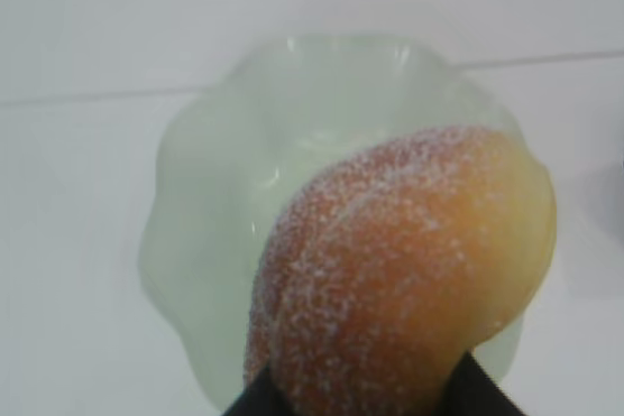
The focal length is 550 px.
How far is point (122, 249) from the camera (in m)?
0.338
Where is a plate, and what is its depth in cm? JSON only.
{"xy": [192, 238], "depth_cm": 30.4}
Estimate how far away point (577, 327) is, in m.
0.346
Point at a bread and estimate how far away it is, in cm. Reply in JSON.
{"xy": [393, 305], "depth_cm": 8.6}
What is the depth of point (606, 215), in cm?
36.2
